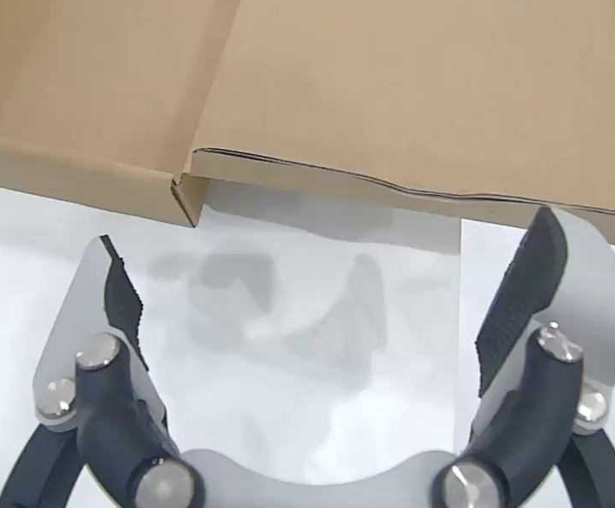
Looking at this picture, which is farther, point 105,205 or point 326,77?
point 105,205

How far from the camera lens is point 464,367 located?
0.229 meters

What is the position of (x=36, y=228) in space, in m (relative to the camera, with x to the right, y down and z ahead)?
(-0.152, -0.013, 0.236)

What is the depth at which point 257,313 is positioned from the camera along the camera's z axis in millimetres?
230

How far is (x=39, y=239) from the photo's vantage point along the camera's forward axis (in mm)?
235

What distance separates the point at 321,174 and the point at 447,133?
0.057m

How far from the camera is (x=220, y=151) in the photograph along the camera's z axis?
0.536 ft

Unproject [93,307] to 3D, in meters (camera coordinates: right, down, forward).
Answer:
(-0.047, 0.012, 0.096)

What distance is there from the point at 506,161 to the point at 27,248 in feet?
0.819

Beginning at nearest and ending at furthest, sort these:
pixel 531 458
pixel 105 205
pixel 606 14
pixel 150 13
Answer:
pixel 531 458 → pixel 606 14 → pixel 105 205 → pixel 150 13

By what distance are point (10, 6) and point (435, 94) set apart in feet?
0.952

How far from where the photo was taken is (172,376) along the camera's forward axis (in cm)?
22.4

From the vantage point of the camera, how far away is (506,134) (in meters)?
0.162

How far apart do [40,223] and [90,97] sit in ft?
0.265

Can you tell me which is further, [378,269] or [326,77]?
[378,269]

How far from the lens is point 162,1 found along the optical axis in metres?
0.261

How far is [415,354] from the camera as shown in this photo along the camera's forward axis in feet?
0.747

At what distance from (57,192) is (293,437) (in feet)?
0.587

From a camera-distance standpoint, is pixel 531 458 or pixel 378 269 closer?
pixel 531 458

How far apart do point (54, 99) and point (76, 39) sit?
0.147 feet

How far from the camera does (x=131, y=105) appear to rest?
24.8cm

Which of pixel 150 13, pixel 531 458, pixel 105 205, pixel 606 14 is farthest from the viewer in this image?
pixel 150 13

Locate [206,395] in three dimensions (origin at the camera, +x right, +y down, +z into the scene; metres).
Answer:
(-0.051, 0.071, 0.223)
